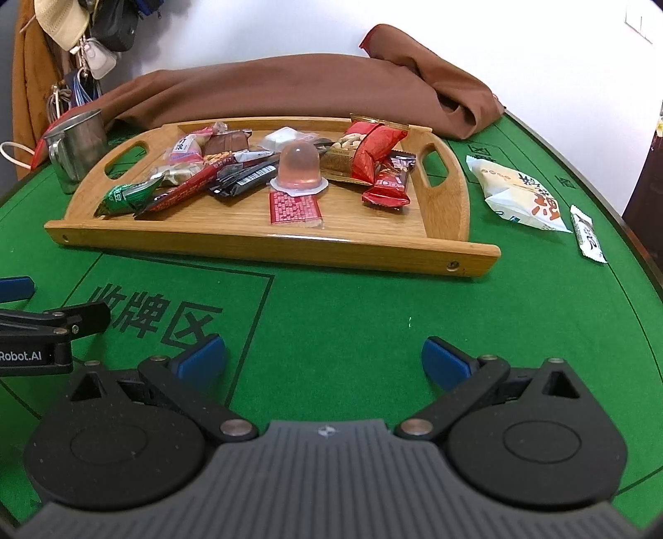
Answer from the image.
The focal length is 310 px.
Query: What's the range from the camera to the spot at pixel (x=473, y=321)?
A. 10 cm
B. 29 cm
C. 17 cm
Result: C
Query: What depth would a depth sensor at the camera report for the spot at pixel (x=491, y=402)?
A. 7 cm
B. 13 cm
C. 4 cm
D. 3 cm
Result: A
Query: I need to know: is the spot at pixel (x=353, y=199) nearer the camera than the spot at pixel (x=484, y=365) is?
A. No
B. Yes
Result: A
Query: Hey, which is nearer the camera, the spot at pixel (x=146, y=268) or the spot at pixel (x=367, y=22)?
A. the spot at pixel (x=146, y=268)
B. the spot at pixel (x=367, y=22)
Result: A
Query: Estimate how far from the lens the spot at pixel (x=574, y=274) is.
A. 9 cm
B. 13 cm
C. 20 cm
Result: C
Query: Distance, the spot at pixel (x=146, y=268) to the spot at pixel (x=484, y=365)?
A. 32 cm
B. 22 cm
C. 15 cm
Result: B
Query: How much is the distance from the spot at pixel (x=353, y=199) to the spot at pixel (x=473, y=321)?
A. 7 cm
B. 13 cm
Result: B
